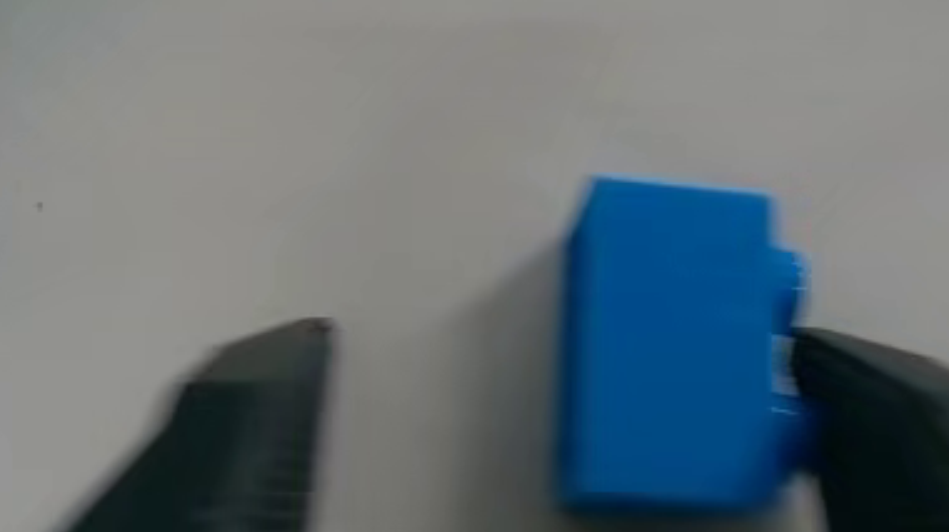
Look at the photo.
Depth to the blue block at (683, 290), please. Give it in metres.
Roughly 0.10 m from the viewpoint.
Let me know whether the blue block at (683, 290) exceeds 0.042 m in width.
no
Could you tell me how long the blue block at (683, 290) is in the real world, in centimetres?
That's around 3 cm.
